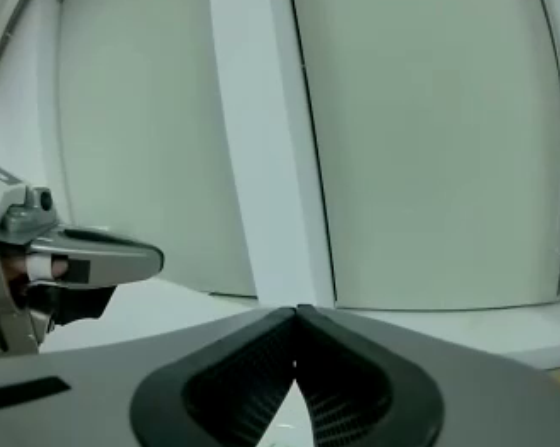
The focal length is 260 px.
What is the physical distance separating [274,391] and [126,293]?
3.612 ft

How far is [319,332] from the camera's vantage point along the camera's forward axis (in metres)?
0.097

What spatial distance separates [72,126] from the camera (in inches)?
53.46

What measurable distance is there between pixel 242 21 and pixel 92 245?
712mm

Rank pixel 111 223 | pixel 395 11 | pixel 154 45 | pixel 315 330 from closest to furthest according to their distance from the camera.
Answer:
pixel 315 330 < pixel 395 11 < pixel 154 45 < pixel 111 223

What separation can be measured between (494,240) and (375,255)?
1.230 feet

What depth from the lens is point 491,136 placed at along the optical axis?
1.805ft

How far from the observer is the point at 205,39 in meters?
0.803

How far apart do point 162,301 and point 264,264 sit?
1.537ft

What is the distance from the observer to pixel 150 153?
108.7 centimetres

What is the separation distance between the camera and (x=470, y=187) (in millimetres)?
620

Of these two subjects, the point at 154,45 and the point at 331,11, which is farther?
the point at 154,45

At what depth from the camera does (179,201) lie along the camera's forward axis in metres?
1.090

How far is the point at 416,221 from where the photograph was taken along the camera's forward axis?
723 millimetres

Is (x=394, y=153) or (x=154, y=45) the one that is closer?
(x=394, y=153)

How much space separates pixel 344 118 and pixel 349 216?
12.36 inches

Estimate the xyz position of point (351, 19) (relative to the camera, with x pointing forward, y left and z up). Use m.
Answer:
(0.601, -0.209, 0.603)

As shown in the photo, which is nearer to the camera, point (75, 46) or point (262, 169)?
point (262, 169)

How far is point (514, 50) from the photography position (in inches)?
17.14

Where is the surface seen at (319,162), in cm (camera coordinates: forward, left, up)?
(80.1, -12.5, 19.5)

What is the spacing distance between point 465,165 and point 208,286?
1.113 m

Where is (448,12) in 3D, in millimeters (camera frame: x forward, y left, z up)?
(478, -467, 570)

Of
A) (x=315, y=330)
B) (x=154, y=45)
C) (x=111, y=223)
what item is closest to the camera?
(x=315, y=330)
